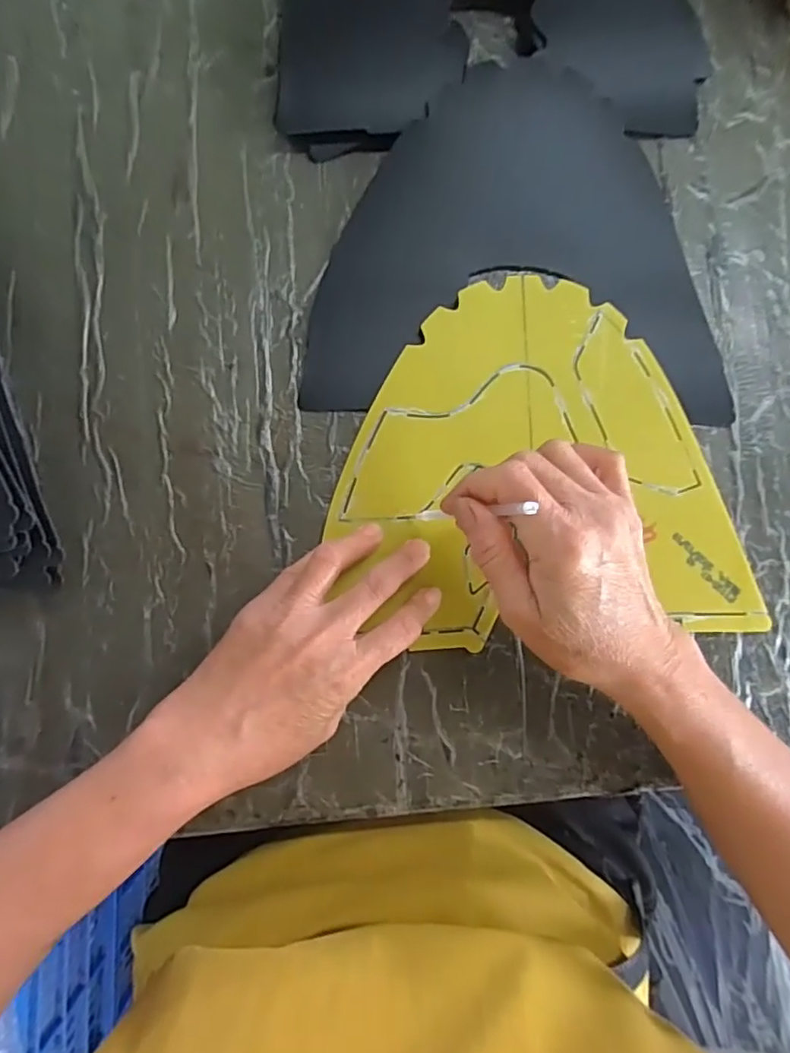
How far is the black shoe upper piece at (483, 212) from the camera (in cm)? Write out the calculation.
Endpoints: (300, 380), (727, 380)
Actual size: about 26.0 cm
Size in pixels = 727 - 300 = 427 px
Focal length: about 580 px
Distance = focal length * actual size / size in pixels = 580 * 26.0 / 427 = 35.3 cm
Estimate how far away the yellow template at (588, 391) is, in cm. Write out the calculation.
Endpoints: (324, 534), (737, 534)
Actual size: about 24.3 cm
Size in pixels = 737 - 324 = 413 px
Distance = focal length * actual size / size in pixels = 580 * 24.3 / 413 = 34.1 cm
